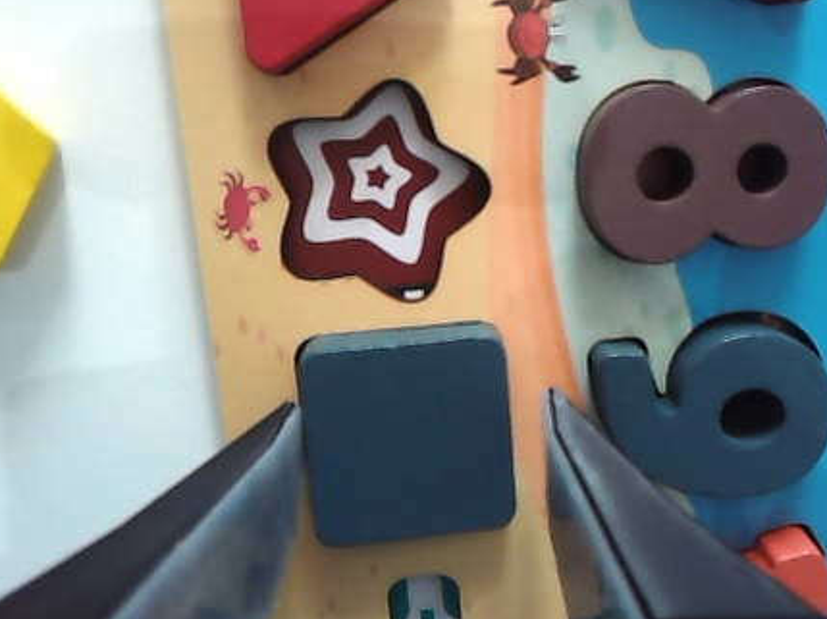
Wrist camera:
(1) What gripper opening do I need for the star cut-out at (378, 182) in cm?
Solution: ~3.3 centimetres
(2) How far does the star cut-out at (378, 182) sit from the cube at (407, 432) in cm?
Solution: ~4.0 centimetres
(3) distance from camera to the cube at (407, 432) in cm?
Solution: ~13.2 centimetres
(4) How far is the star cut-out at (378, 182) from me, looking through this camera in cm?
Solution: ~14.2 centimetres
